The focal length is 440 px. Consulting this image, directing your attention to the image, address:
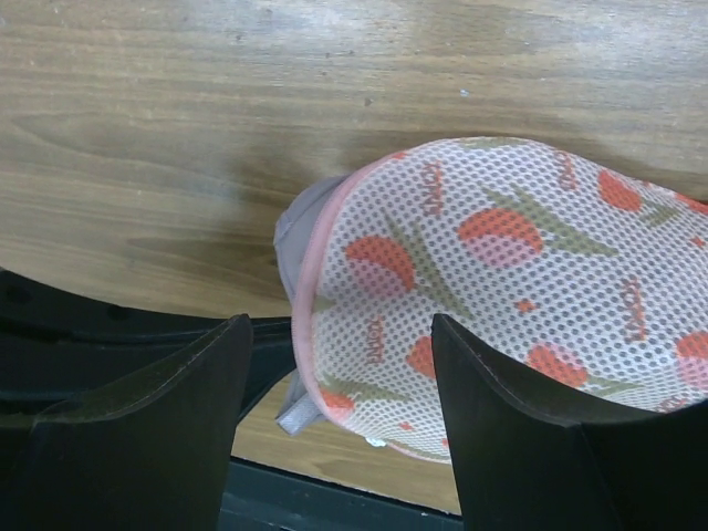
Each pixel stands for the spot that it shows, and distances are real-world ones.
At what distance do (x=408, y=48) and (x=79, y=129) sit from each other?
19.7 cm

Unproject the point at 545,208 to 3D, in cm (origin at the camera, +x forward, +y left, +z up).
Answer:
(15.8, -6.9, 2.2)

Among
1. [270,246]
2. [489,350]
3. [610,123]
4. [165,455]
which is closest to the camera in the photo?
[165,455]

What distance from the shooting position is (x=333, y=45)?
205mm

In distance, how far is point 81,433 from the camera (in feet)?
0.191

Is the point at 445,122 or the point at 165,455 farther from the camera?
the point at 445,122

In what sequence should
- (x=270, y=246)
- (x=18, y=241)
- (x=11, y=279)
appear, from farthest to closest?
(x=18, y=241), (x=270, y=246), (x=11, y=279)

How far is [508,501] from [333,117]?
19.0cm

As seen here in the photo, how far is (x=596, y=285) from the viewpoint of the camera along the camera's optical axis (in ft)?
0.496

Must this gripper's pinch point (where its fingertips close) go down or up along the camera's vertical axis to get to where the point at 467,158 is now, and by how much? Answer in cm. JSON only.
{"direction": "up", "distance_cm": 6.1}

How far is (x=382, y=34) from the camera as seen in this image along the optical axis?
199 mm

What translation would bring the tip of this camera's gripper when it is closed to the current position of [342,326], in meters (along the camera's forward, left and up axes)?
(0.023, 0.000, -0.004)

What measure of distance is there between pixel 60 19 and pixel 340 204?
0.195 meters

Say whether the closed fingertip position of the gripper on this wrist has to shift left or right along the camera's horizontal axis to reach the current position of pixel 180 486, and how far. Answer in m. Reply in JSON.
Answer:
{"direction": "left", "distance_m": 0.031}

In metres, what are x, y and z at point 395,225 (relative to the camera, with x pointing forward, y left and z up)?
(0.162, -0.014, 0.016)

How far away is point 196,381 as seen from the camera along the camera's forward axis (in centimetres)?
9.9

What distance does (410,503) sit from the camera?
1.094ft

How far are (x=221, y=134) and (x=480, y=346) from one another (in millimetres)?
189

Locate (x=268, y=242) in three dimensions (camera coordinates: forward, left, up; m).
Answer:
(0.259, 0.053, 0.015)

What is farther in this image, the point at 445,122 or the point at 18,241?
the point at 18,241

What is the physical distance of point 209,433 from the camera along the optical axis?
107 millimetres

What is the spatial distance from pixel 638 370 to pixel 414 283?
8.4 cm

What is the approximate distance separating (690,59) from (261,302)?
249 mm

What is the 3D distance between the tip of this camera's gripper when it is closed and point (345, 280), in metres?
0.023

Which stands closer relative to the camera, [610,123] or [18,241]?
[610,123]

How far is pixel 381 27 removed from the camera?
7.78 inches

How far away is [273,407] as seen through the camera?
0.318m
